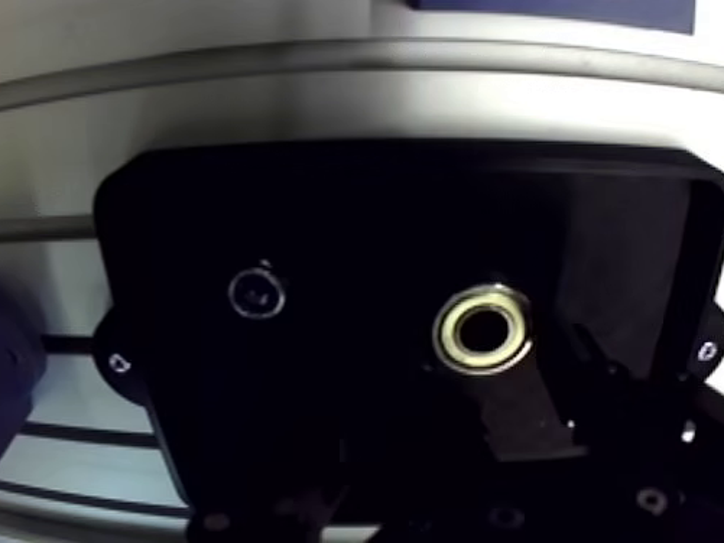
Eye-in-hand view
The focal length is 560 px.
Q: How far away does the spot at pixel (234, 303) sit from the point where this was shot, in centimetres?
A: 16.9 cm
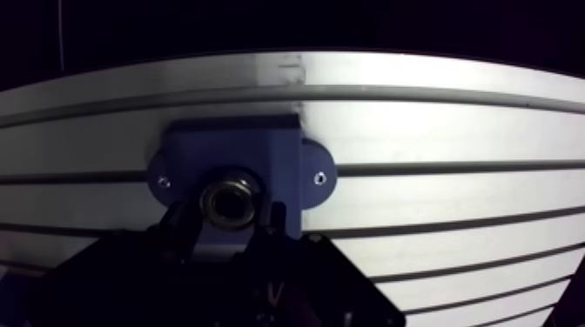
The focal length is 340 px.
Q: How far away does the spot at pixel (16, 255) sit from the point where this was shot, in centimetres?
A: 24.6 cm
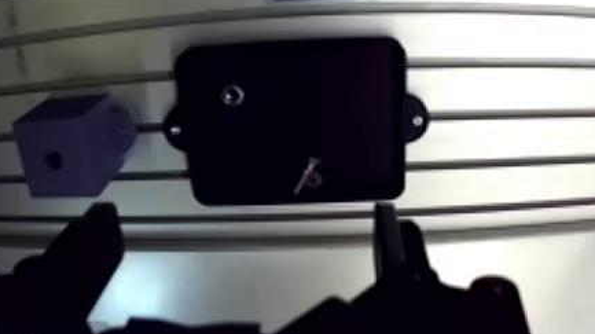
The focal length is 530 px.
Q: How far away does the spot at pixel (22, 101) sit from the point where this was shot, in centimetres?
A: 48.9 cm
